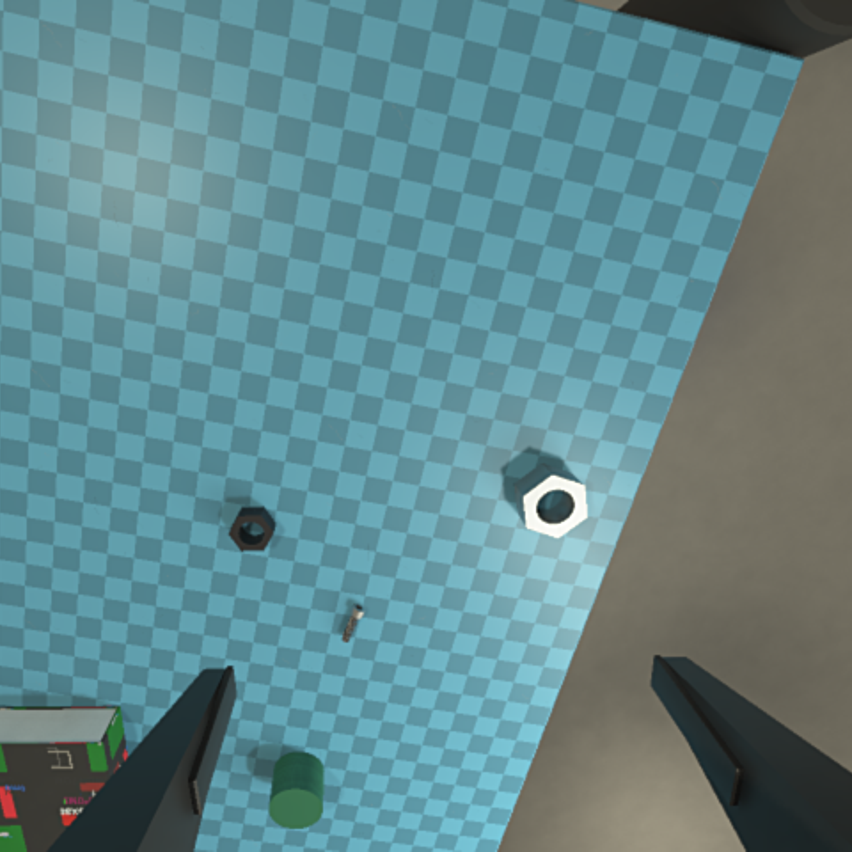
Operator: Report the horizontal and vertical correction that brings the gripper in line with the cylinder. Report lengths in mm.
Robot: Left by 62 mm, down by 301 mm
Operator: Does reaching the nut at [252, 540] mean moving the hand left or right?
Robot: Left
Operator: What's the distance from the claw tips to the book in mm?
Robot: Approx. 443 mm
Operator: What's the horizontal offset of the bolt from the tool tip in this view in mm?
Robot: Left by 22 mm
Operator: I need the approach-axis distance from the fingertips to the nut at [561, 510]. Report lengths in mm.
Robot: Approx. 255 mm
